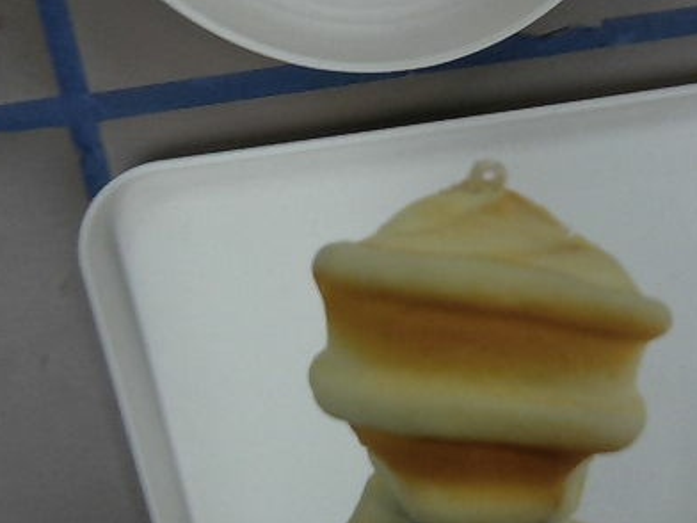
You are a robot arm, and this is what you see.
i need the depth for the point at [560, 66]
0.292 m

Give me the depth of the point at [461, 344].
0.127 m

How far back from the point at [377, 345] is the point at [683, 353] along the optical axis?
0.201 m

